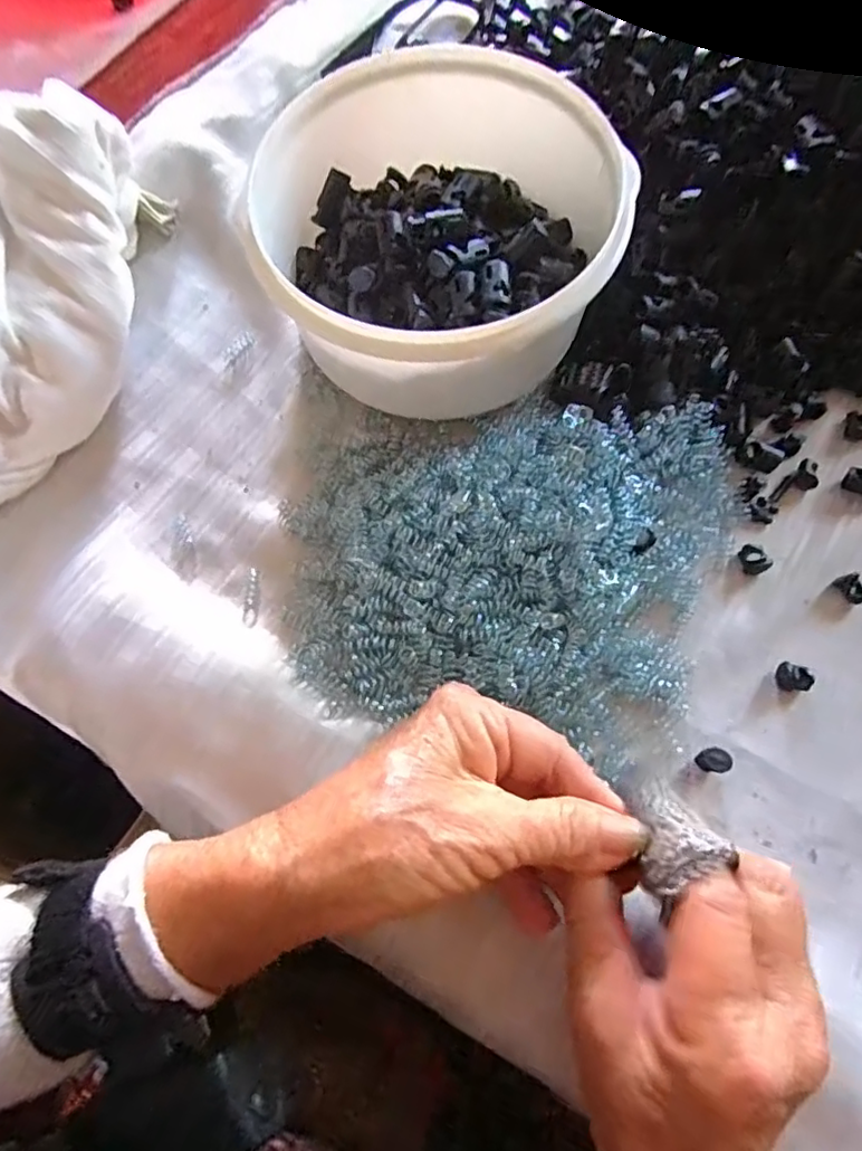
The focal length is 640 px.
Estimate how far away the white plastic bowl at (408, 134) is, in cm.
29.8
